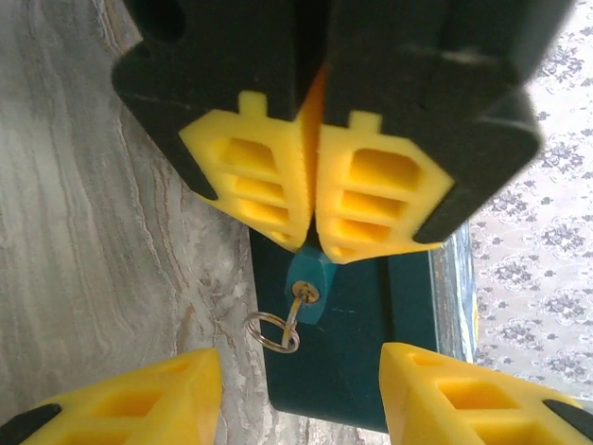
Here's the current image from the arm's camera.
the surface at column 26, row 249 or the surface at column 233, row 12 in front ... The surface at column 233, row 12
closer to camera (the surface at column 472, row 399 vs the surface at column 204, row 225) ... The surface at column 472, row 399
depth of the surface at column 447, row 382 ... 7.1 cm
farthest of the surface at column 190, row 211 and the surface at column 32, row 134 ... The surface at column 190, row 211
